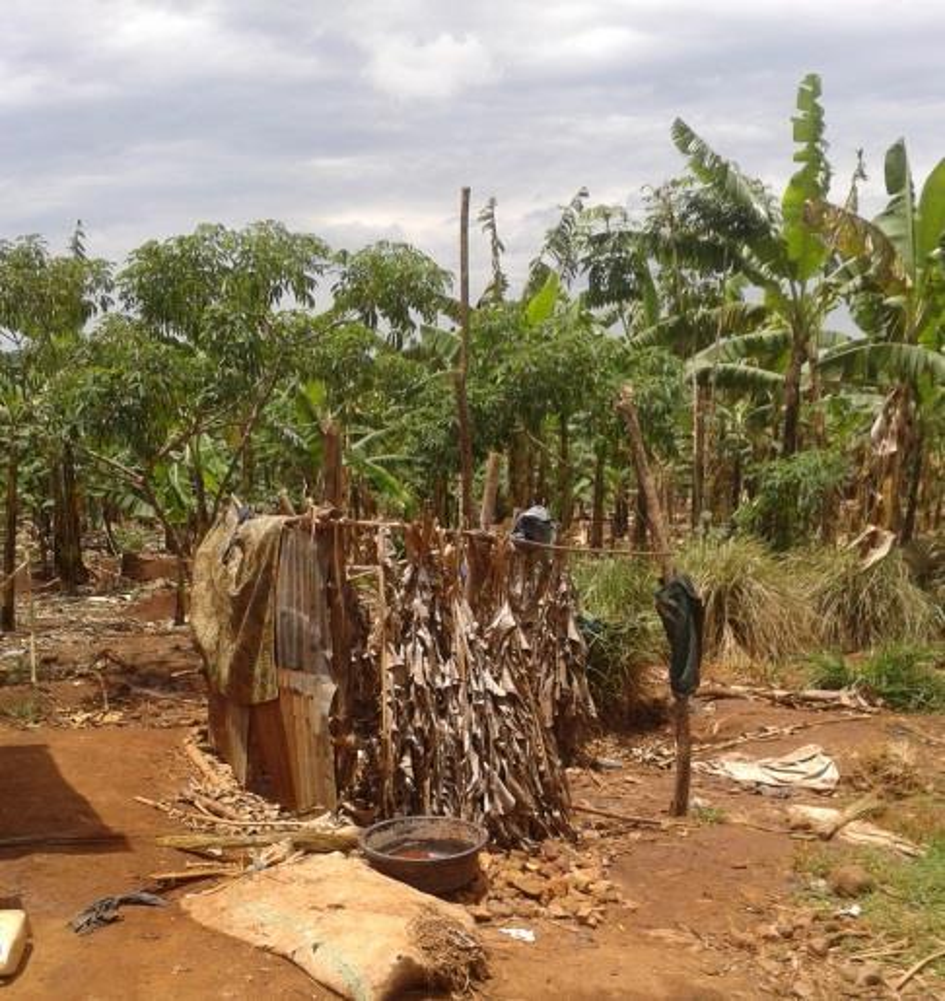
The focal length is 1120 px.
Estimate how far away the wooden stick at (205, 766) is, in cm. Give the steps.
Opposite edges: (185, 740), (220, 785)
Real size ≈ 36.1 cm
Apparent size = √((220 - 185)² + (785 - 740)²) = 57 px
Distance = focal length · real size / apparent size = 1120 · 36.1 / 57 = 709.3 cm
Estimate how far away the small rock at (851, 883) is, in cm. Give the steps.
Opposite edges: (827, 881), (874, 881)
Real size ≈ 23.7 cm
Apparent size = 874 - 827 = 47 px
Distance = focal length · real size / apparent size = 1120 · 23.7 / 47 = 564.8 cm
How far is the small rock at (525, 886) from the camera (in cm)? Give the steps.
Opposite edges: (507, 878), (548, 891)
Real size ≈ 21.7 cm
Apparent size = √((548 - 507)² + (891 - 878)²) = 43 px
Distance = focal length · real size / apparent size = 1120 · 21.7 / 43 = 565.2 cm
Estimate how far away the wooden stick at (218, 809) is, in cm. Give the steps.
Opposite edges: (191, 801), (246, 820)
Real size ≈ 33.0 cm
Apparent size = √((246 - 191)² + (820 - 801)²) = 58 px
Distance = focal length · real size / apparent size = 1120 · 33.0 / 58 = 637.2 cm
